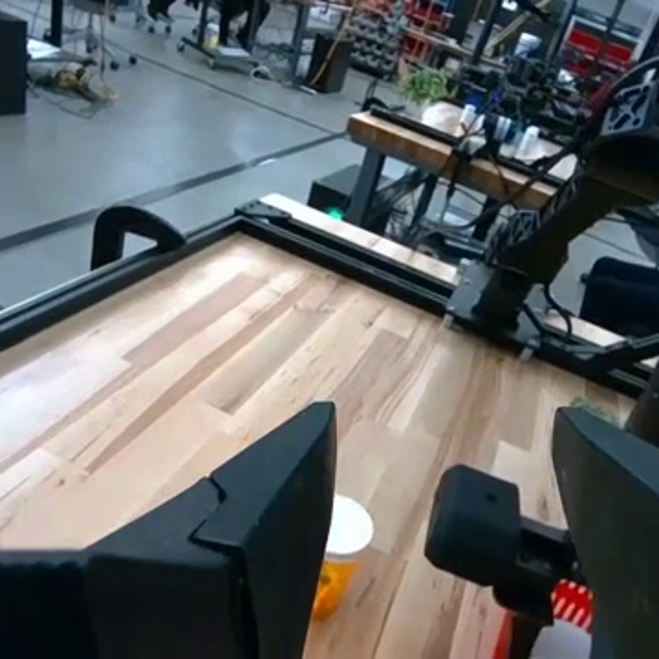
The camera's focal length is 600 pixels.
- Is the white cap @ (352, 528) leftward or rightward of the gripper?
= left
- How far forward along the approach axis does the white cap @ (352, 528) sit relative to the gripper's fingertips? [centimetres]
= 19.3
